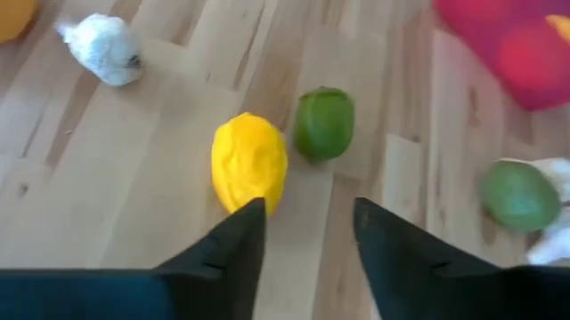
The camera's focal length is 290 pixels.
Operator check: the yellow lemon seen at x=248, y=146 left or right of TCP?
left

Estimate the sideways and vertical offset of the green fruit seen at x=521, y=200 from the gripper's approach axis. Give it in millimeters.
177 to the right, then 51 down

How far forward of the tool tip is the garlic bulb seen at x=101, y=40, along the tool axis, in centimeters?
8.5

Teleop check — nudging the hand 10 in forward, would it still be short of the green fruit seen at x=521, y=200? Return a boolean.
False

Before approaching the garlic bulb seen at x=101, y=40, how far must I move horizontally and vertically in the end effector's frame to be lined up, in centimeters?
11.9 to the left, then 6.6 up

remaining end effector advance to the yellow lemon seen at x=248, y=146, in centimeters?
6.3

